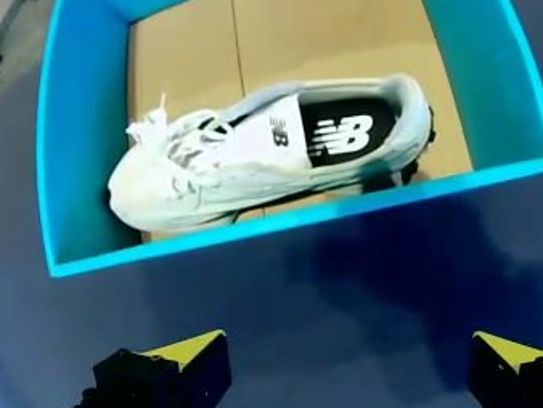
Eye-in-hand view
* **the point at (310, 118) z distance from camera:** 27.0 cm
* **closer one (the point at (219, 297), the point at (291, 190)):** The point at (291, 190)
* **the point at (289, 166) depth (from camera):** 22.2 cm
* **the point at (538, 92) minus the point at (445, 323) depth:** -13.2 cm
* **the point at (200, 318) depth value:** 34.1 cm
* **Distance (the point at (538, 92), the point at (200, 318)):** 36.2 cm
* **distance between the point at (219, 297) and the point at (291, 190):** 16.2 cm
